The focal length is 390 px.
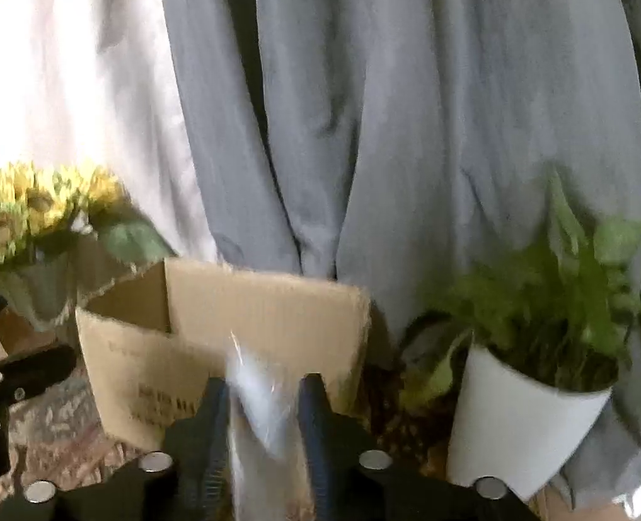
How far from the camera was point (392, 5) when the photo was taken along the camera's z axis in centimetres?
27.8

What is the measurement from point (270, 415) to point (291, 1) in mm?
368

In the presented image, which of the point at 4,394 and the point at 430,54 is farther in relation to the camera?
the point at 430,54

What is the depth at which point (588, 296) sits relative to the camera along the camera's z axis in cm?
21.0

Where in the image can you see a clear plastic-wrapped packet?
(262, 473)

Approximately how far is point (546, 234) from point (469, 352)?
6.23 inches

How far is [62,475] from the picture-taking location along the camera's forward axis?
0.859 ft

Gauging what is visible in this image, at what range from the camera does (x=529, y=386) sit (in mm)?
236

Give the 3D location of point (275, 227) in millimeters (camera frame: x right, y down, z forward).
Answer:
(-49, -36, 425)

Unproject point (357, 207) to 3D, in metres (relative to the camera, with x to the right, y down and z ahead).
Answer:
(0.035, -0.051, 0.368)

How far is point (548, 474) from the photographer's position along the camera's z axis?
275 millimetres

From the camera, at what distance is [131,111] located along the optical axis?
1.374 ft

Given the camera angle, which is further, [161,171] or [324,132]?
[161,171]

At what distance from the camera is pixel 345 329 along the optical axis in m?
0.380

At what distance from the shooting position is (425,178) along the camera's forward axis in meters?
0.341

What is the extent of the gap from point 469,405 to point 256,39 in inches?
16.29

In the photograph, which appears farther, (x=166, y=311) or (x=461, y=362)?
(x=166, y=311)

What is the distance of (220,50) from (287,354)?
0.323 meters
